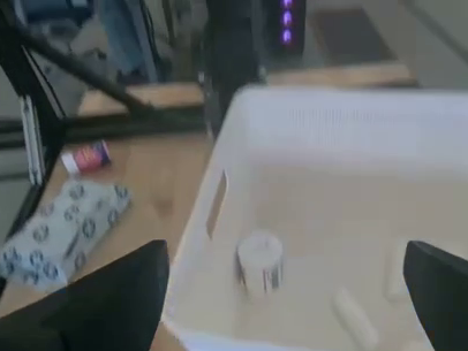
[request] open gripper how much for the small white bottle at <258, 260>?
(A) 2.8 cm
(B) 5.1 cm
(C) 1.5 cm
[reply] (B) 5.1 cm
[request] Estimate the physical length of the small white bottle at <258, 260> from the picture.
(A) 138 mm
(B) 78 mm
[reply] (B) 78 mm
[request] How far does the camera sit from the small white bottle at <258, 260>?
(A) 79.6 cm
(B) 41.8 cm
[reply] (B) 41.8 cm
